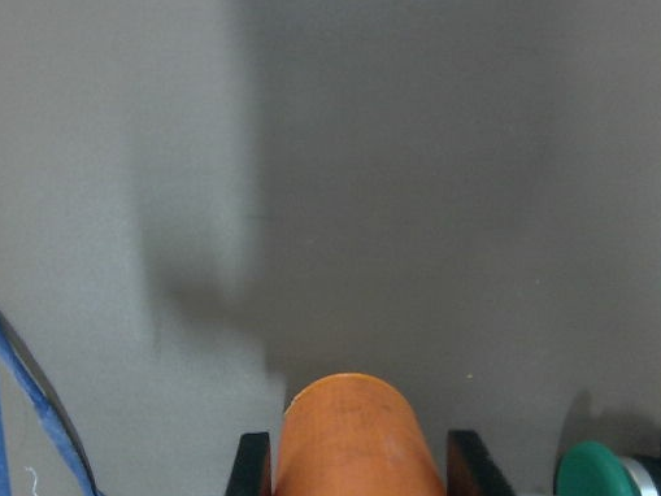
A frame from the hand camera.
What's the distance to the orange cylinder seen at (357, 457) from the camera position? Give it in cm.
14.8
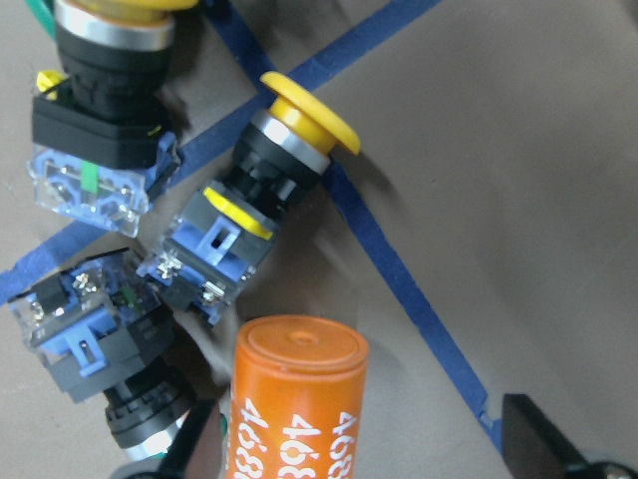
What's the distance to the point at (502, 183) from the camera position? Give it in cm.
17.7
